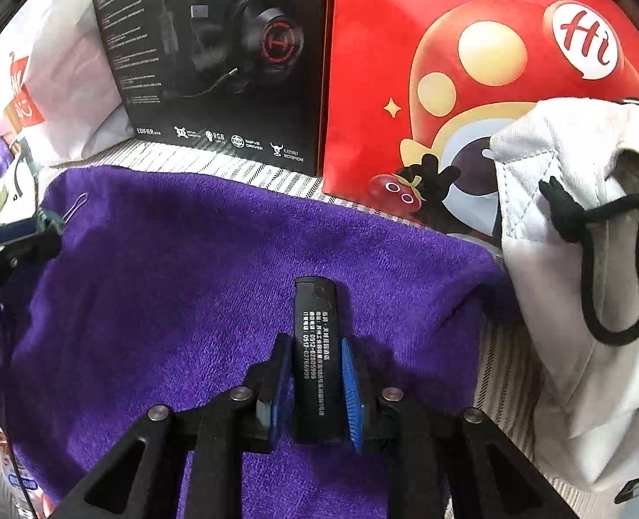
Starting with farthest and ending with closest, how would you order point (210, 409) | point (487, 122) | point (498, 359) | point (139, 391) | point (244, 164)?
point (244, 164), point (498, 359), point (139, 391), point (487, 122), point (210, 409)

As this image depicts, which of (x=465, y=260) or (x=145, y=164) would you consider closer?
(x=465, y=260)

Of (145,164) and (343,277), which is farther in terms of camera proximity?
(145,164)

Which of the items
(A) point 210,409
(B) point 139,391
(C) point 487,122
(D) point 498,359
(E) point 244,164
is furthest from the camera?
(E) point 244,164

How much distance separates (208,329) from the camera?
0.127m

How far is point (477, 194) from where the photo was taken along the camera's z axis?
0.385ft

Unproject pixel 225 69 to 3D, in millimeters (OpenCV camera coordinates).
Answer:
(-59, -123, 133)

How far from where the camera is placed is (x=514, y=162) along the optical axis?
0.241 feet

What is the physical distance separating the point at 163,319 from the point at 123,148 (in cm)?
22.6

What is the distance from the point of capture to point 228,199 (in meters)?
0.135

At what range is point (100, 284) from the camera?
0.442ft

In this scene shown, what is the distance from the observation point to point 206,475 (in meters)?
0.040

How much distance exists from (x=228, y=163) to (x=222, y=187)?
0.078 meters

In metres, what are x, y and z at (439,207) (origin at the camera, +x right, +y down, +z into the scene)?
(0.067, -0.029, 0.138)

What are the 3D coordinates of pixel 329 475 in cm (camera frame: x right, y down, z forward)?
(0.5, 9.7, 9.2)

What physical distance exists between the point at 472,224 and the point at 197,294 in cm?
15.7

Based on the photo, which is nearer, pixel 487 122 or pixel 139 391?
pixel 487 122

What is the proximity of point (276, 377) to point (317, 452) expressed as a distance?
0.167 feet

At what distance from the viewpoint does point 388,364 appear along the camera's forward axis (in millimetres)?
118

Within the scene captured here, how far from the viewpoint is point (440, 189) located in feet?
0.420

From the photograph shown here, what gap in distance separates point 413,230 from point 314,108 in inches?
3.63

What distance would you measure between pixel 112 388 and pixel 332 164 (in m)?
0.189

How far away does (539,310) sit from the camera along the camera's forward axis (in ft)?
0.207
